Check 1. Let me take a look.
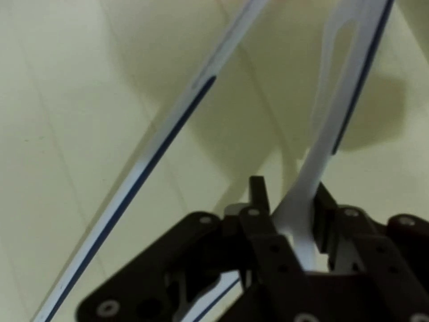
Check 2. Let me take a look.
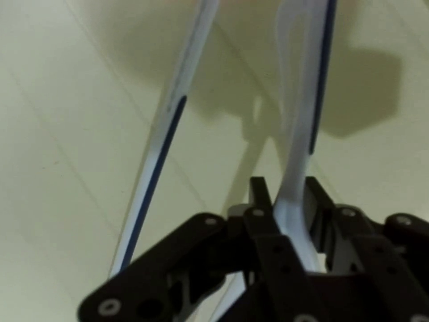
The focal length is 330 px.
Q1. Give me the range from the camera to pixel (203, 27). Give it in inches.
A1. 8.4 inches

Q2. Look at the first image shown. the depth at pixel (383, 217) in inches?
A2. 7.7 inches

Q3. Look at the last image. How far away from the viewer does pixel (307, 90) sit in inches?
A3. 7.8 inches

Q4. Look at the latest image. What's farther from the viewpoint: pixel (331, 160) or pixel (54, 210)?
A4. pixel (54, 210)

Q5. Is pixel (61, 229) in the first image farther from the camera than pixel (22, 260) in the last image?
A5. no

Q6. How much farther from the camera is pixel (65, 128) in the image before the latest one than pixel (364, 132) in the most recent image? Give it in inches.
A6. 3.0 inches

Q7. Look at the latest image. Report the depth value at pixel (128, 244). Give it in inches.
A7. 10.6 inches

